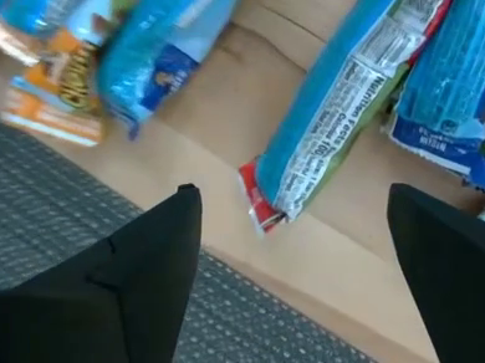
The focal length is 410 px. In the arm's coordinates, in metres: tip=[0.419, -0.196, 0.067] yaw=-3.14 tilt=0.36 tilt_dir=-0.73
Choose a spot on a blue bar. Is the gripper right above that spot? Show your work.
Blue bar: at (337, 119)
Where the gripper would land: (328, 170)
Gap right in the image ≈ 0.003 m
Gap up in the image ≈ 0.020 m
Image right, in the arm's axes = (cos(yaw), sin(yaw)) = (cos(-3.14), sin(-3.14)) = (-1.000, -0.002)
Image up, in the arm's axes = (-sin(yaw), cos(yaw)) = (0.002, -1.000)
Move = gap right · image right + gap up · image up = 0.003 · (-1.000, -0.002) + 0.020 · (0.002, -1.000) = (-0.003, -0.020) m
New position = tip + move = (0.419, -0.196) + (-0.003, -0.020) = (0.416, -0.216) m
Length of the move = √((-0.003)² + (-0.020)²) = 0.02022 m
Lined up (within 0.02 m)? 0.02022 ≥ 0.02, so no
